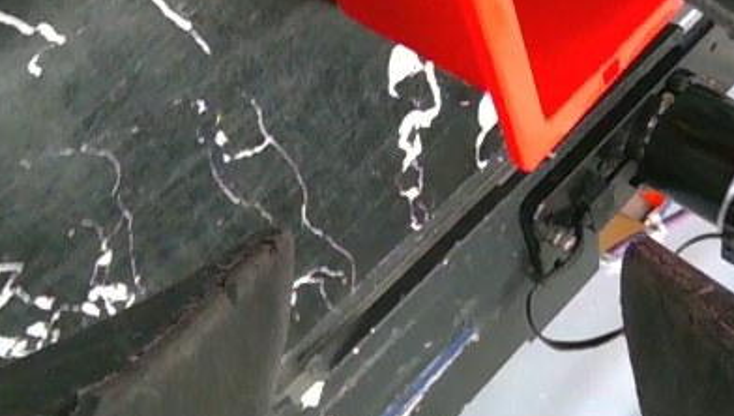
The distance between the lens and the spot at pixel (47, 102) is 0.19 metres.
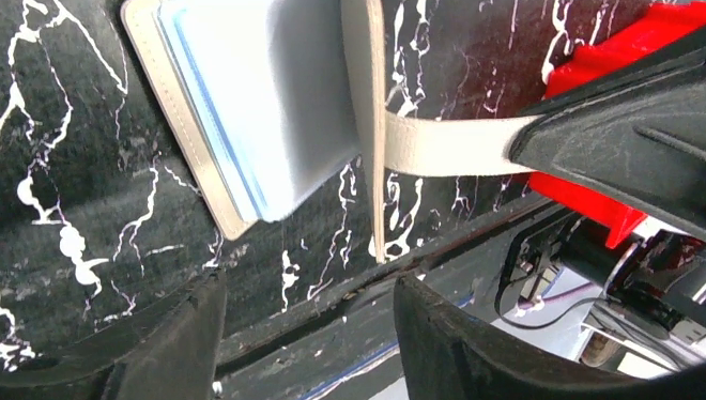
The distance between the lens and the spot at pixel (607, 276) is 0.45 metres.
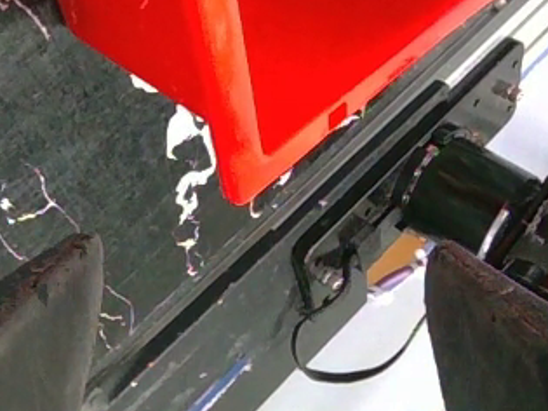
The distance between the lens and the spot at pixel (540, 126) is 0.58 metres.
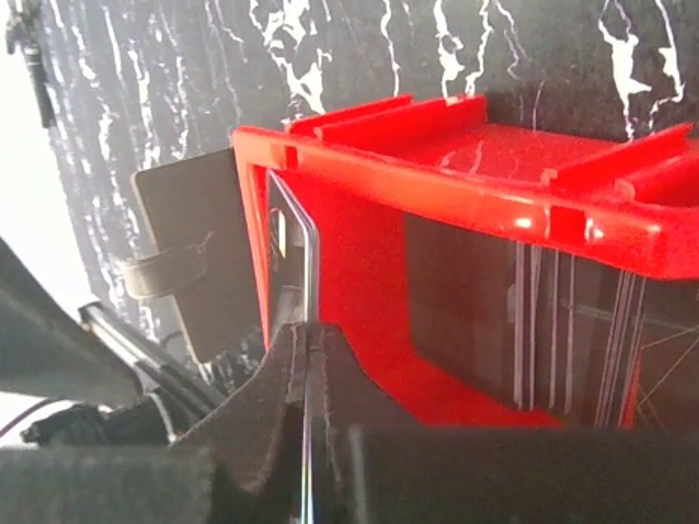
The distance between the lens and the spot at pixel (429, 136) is 0.20 metres.
